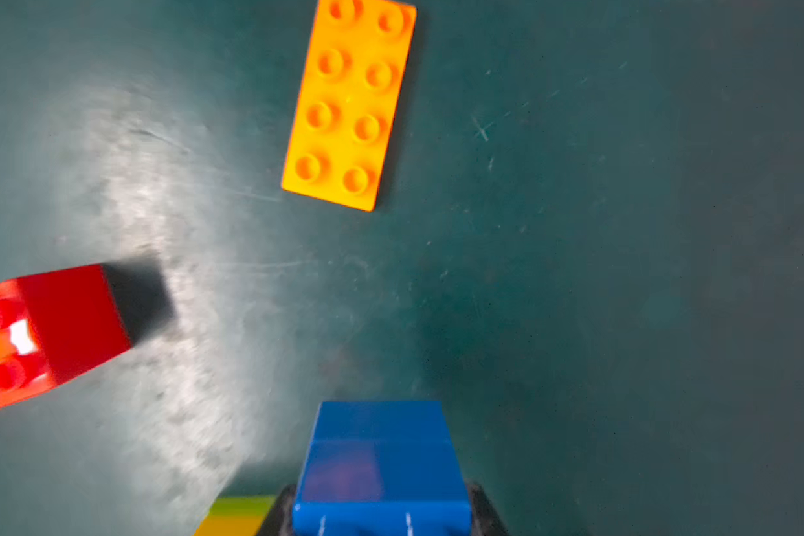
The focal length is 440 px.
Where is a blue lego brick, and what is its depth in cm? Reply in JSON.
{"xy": [382, 509], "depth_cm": 7.8}
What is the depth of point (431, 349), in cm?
16.4
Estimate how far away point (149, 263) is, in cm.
16.3
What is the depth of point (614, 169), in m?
0.159
